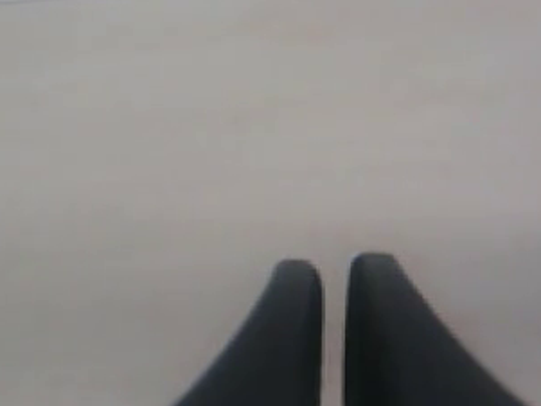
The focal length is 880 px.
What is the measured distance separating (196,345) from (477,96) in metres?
0.224

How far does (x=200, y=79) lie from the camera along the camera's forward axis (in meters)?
0.550

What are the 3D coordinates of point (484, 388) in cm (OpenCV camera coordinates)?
(2.0, 1.7, 8.3)

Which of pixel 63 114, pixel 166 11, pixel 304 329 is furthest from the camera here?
pixel 166 11

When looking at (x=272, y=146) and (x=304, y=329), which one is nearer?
(x=304, y=329)

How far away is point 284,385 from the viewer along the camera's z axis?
3.27 inches

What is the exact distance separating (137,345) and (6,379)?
52mm

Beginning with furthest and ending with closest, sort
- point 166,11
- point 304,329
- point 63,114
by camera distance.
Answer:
point 166,11
point 63,114
point 304,329

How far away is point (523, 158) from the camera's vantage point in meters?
0.437

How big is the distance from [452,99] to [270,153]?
0.109 metres

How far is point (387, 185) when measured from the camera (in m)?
0.436

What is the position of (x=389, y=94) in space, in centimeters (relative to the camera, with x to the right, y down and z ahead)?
(6.9, -6.3, 50.5)

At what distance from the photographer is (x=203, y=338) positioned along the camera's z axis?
14.62 inches

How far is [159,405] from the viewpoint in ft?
1.140

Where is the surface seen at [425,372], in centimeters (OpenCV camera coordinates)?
(1.5, 1.6, 8.5)

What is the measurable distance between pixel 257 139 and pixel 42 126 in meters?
0.134

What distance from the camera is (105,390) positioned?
357mm

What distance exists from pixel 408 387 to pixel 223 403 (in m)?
0.017

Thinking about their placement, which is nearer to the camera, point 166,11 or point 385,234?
point 385,234

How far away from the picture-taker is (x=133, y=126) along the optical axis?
1.689 ft

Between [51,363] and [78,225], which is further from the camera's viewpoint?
[78,225]

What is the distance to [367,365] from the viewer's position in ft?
0.308

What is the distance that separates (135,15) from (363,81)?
8.05 inches
